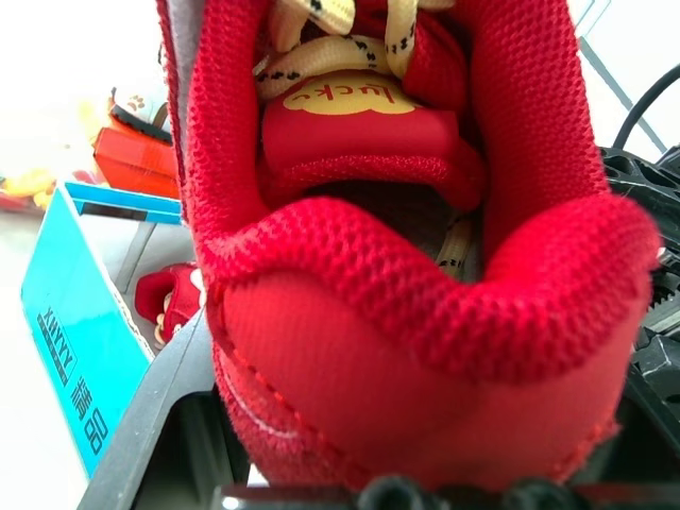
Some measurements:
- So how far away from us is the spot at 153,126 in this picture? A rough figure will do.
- 0.33 m from the camera.
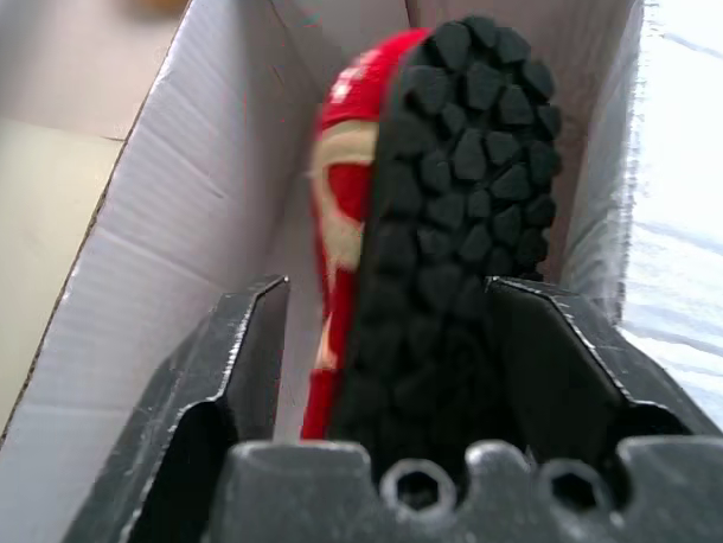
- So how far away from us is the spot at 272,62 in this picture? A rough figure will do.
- 0.21 m from the camera.
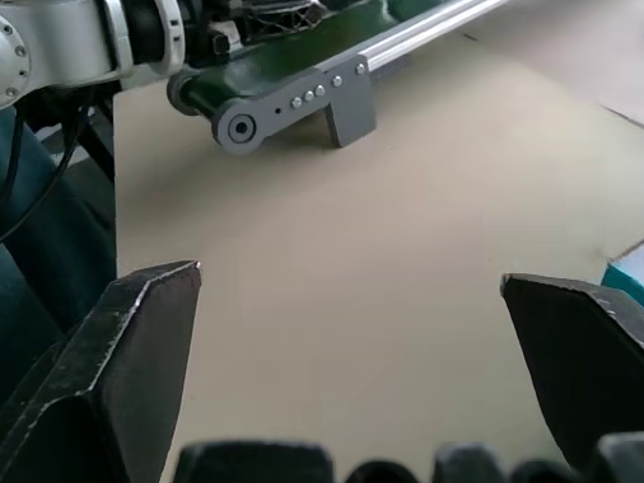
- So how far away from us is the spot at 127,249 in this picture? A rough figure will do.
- 0.38 m from the camera.
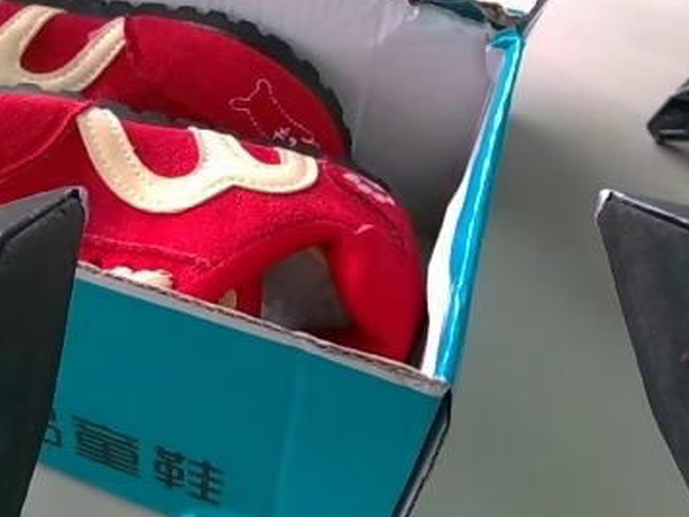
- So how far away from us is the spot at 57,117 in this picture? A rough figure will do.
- 0.18 m from the camera.
